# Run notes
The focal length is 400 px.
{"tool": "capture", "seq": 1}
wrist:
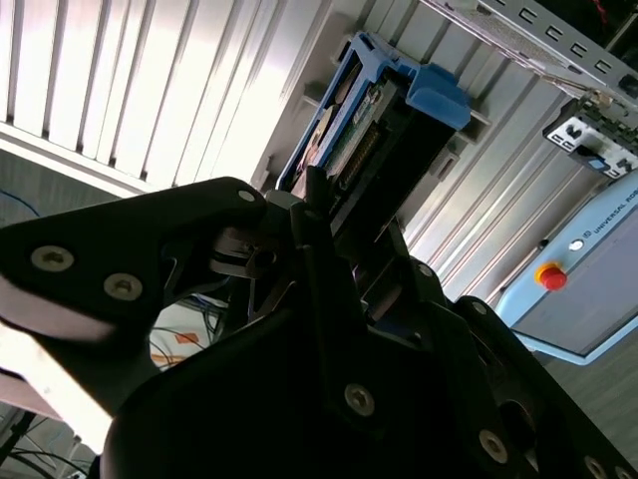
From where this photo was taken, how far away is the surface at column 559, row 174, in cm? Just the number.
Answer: 48.6
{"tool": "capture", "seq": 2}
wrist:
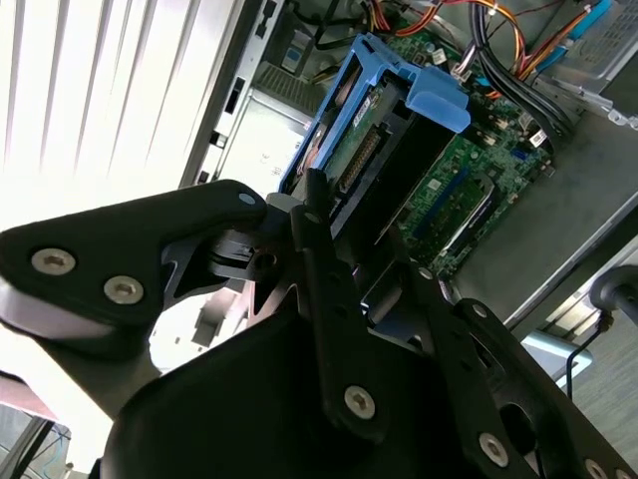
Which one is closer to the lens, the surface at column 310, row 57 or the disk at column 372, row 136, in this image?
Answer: disk at column 372, row 136
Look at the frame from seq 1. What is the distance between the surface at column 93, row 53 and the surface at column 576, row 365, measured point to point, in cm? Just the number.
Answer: 227.3
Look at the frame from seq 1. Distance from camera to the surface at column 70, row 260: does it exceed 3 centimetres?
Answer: Yes.
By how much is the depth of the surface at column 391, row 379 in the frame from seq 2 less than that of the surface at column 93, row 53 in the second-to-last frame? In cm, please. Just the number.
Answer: 33.9
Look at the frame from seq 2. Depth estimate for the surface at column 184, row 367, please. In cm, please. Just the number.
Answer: 6.6
